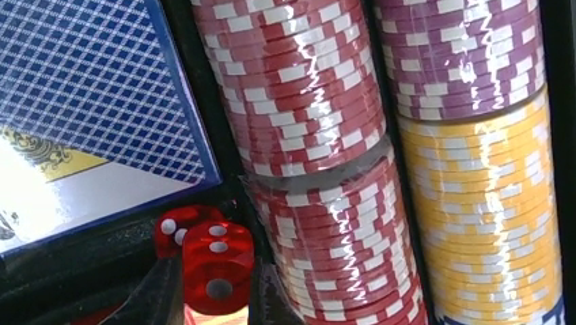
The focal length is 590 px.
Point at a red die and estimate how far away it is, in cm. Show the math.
Location: (216, 244)
Opposite edges: (218, 220), (218, 314)
Apparent size = 314 − 220 = 94 px
True size ≈ 2.3 cm
Distance = focal length × true size ÷ apparent size = 590 × 2.3 ÷ 94 = 14.4 cm
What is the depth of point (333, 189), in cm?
14.3
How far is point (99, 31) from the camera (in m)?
0.14
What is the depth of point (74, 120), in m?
0.15
